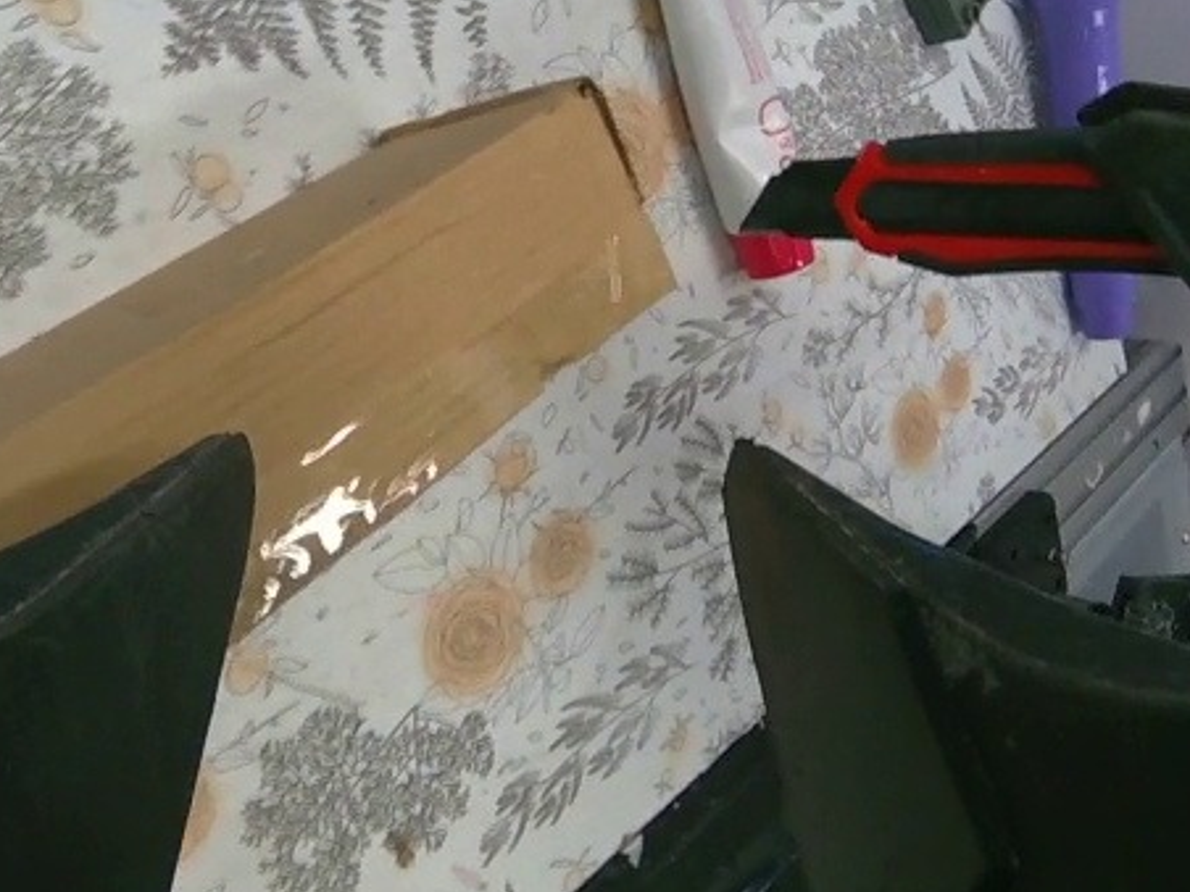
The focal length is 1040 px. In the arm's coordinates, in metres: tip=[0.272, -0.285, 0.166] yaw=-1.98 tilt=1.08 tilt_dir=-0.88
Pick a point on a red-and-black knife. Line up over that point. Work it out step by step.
Red-and-black knife: at (980, 203)
Where the gripper would land: (314, 443)
Gap right in the image ≈ 0.131 m
Gap up in the image ≈ 0.050 m
Image right, in the arm's axes = (cos(yaw), sin(yaw)) = (cos(-1.98), sin(-1.98)) = (-0.398, -0.917)
Image up, in the arm's axes = (-sin(yaw), cos(yaw)) = (0.917, -0.398)
Move = gap right × image right + gap up × image up = 0.131 × (-0.398, -0.917) + 0.050 × (0.917, -0.398) = (-0.006, -0.140) m
Goal = tip + move = (0.272, -0.285) + (-0.006, -0.140) = (0.266, -0.425) m
Length of the move = √((-0.006)² + (-0.140)²) = 0.140 m
Lined up to begin with (within 0.02 m)? 0.140 ≥ 0.02, so no
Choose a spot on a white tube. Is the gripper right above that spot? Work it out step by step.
White tube: at (712, 67)
Where the gripper would land: (314, 443)
Gap right in the image ≈ 0.192 m
Gap up in the image ≈ 0.120 m
Image right, in the arm's axes = (cos(yaw), sin(yaw)) = (cos(-1.98), sin(-1.98)) = (-0.398, -0.917)
Image up, in the arm's axes = (-sin(yaw), cos(yaw)) = (0.917, -0.398)
Move = gap right × image right + gap up × image up = 0.192 × (-0.398, -0.917) + 0.120 × (0.917, -0.398) = (0.034, -0.224) m
Goal = tip + move = (0.272, -0.285) + (0.034, -0.224) = (0.306, -0.509) m
Length of the move = √(0.034² + (-0.224)²) = 0.227 m
Lined up (within 0.02 m)? 0.227 ≥ 0.02, so no
